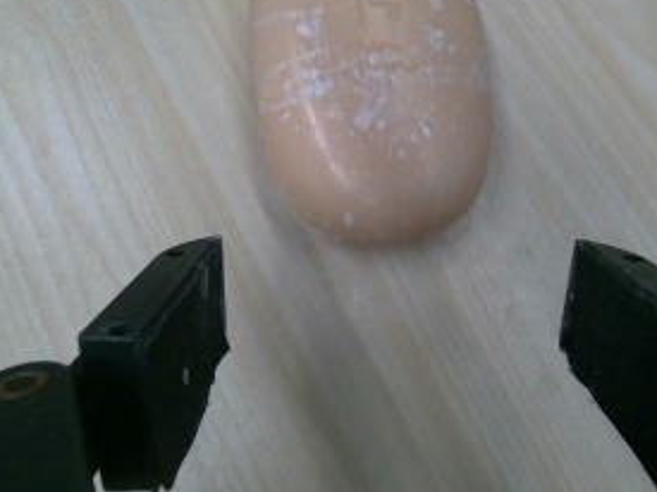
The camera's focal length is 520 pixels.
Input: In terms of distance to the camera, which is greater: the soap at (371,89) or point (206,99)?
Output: Point (206,99)
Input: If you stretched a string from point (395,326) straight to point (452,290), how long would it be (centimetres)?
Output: 1.8 cm
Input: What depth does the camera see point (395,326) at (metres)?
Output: 0.137 m
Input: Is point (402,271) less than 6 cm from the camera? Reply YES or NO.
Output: NO
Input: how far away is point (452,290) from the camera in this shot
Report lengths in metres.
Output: 0.138 m
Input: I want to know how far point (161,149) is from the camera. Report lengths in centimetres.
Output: 14.2 cm
